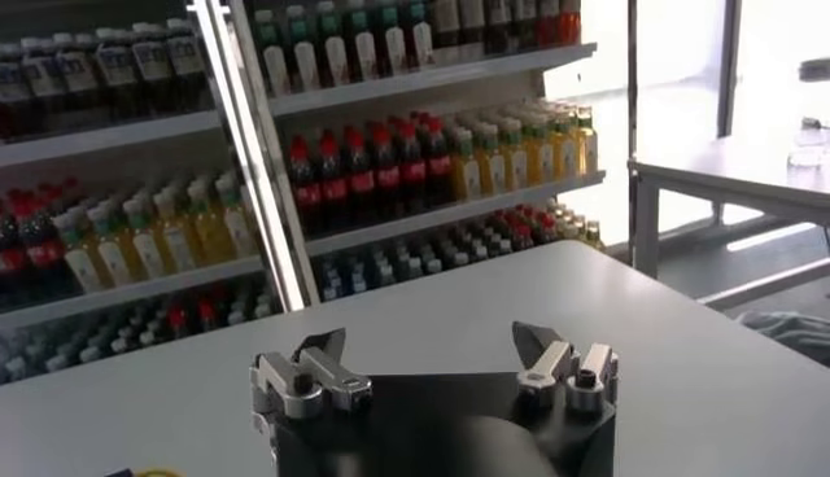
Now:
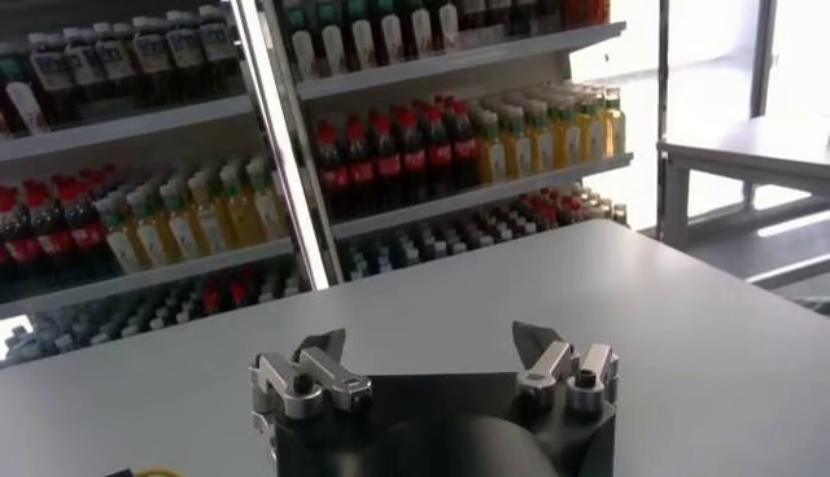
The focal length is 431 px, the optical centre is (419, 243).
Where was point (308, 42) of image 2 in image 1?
[279, 57]
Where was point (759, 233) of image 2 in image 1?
[728, 248]
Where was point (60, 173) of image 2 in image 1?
[17, 187]
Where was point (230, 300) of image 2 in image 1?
[198, 318]
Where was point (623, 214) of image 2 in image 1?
[596, 231]
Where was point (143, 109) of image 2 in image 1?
[106, 122]
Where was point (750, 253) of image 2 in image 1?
[720, 267]
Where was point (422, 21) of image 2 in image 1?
[395, 39]
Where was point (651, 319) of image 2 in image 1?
[617, 348]
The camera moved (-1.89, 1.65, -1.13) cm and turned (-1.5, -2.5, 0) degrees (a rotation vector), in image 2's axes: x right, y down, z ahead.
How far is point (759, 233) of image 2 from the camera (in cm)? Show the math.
Same point in image 1: (728, 248)
Lens distortion: small
Corrected for the turn = (728, 248) rotated by (1.5, 2.5, 0) degrees = (757, 237)
Parallax in y = 237 - 233 = 4 px, too small to triangulate
Depth ~ 212.5 cm
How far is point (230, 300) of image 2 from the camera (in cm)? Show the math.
Same point in image 1: (198, 318)
Lens distortion: small
Corrected for the turn = (198, 318) rotated by (1.5, 2.5, 0) degrees = (222, 305)
Parallax in x = 222 - 230 = -8 px, too small to triangulate
Depth ~ 118.9 cm
